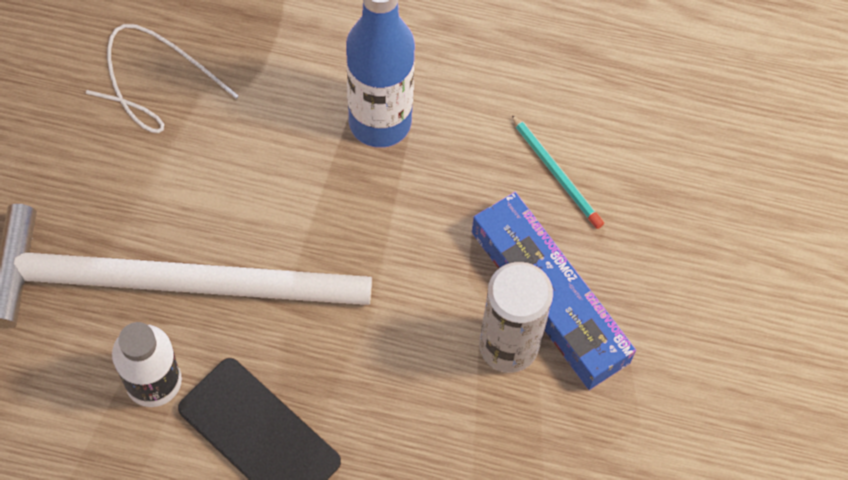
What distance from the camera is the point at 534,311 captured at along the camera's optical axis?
4.261 feet

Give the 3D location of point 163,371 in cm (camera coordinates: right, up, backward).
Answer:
(-21.8, -11.0, -133.7)

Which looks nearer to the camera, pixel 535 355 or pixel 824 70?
pixel 535 355

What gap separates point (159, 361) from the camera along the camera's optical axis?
1329 mm

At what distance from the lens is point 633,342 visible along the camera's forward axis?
4.702 ft

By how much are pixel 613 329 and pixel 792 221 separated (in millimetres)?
218

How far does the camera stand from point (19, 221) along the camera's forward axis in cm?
143.6

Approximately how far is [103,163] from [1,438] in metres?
0.274

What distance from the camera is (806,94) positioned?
1539mm

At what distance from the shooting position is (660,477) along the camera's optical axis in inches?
54.48

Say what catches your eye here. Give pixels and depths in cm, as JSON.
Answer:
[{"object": "pencil", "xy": [558, 173], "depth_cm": 148.9}]

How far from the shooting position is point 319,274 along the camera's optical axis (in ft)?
4.687

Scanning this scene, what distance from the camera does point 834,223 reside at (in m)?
1.485

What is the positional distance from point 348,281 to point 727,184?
37.0 cm

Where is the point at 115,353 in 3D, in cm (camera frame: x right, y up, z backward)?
(-25.7, -9.5, -133.4)

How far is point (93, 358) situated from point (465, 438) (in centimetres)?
33.6

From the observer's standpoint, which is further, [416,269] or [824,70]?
[824,70]

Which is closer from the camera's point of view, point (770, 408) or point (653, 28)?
point (770, 408)
